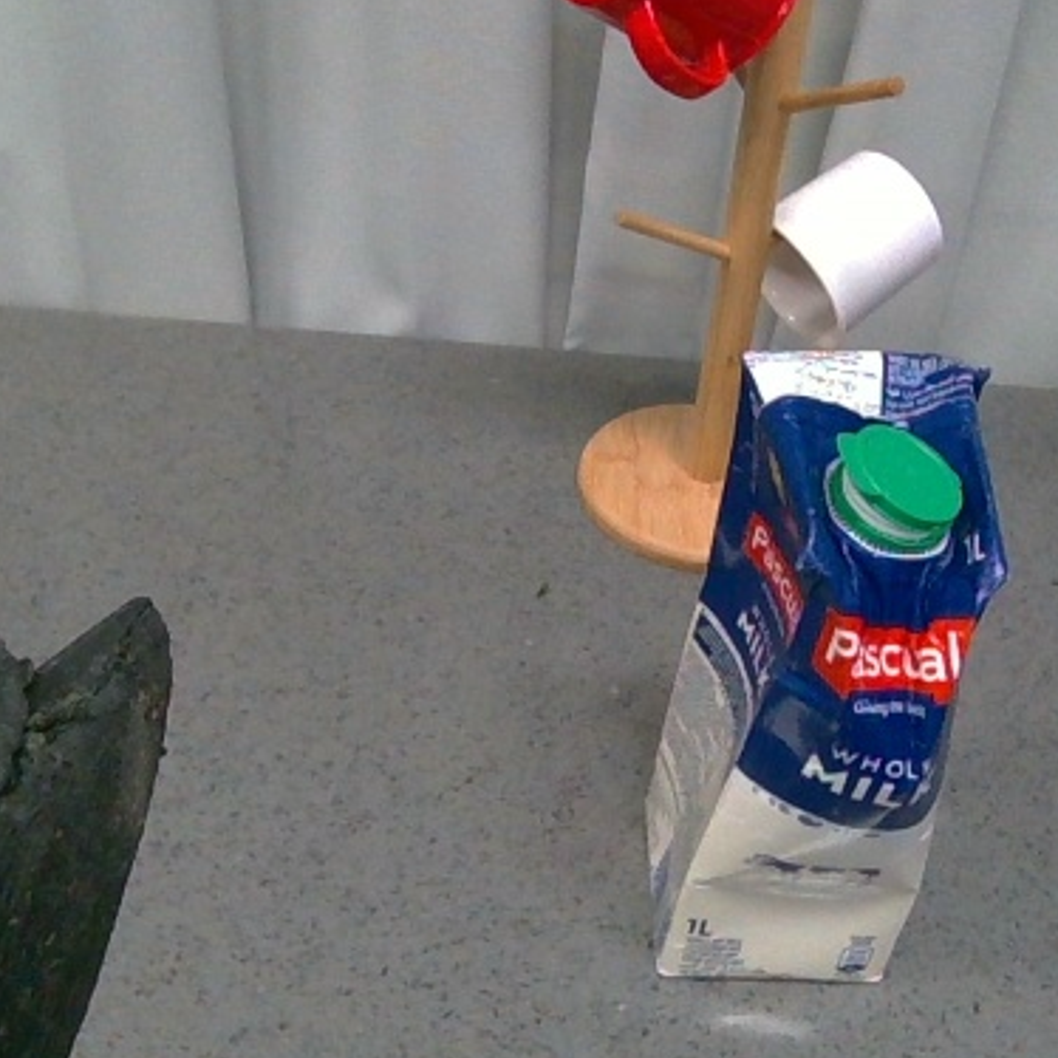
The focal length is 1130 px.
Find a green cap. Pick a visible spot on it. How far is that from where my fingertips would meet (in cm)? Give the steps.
Where the fingertips would meet: at (643, 642), depth ~ 10.2 cm
Green cap: at (898, 490), depth ~ 27.1 cm
Ahead = object depth - fingertip depth = 27.1 - 10.2 = 16.9 cm
Right of the fingertips ~ 7.8 cm
Down from the fingertips ~ -0.6 cm
Total distance = sqrt(ahead**2 + right**2 + down**2) = sqrt(16.9**2 + 7.8**2 + (-0.6)**2) = 18.6 cm
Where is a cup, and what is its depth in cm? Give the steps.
Pixel: (858, 233)
Edge pixels: (772, 308), (915, 179)
Span in pixels = sqrt((915 - 772)**2 + (308 - 179)**2) = 193 px
Actual span ~ 9.1 cm
Distance = focal length * actual span / span in pixels = 1130 * 9.1 / 193 = 53.3 cm
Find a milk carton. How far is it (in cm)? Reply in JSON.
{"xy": [858, 561], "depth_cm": 27.1}
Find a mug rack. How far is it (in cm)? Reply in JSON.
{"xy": [652, 468], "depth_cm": 59.2}
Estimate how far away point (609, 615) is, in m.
0.515
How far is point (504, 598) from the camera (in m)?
0.520
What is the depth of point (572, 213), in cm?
67.3
